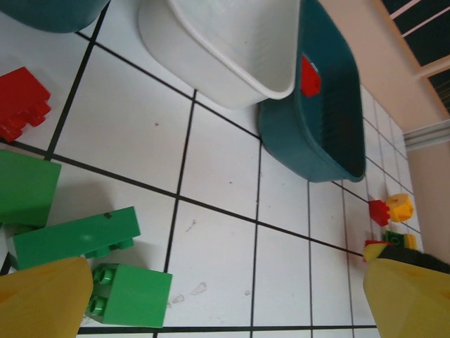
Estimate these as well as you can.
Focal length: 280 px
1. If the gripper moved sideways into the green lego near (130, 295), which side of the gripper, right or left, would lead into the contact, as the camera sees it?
left
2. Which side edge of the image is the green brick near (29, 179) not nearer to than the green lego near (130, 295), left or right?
right
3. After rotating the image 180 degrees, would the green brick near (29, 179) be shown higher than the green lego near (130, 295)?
no
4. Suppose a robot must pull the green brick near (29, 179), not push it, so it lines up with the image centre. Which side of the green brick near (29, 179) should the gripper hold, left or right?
right
